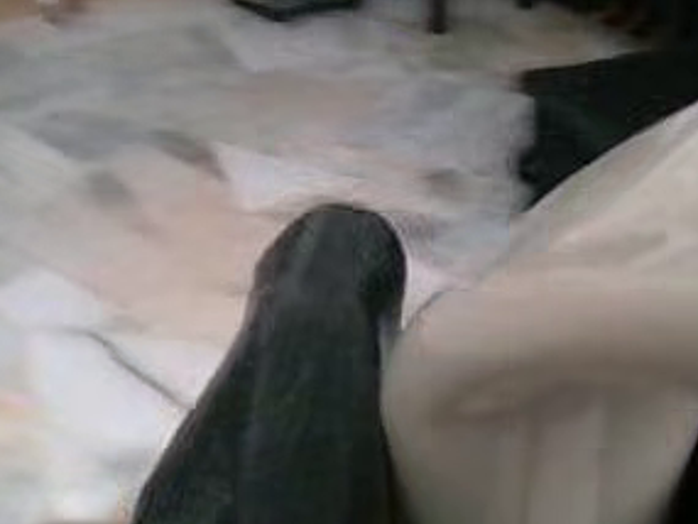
- Camera-to-spot at (439, 424) range, in cm?
= 6.5
- Is the spot at (491, 473) less than 10 cm away from where the picture was taken?
= yes
- How far from the camera would you say the spot at (47, 503) is, in cm?
= 104.6
- How far is the spot at (630, 270) away from the spot at (363, 260), in cm?
= 2.3
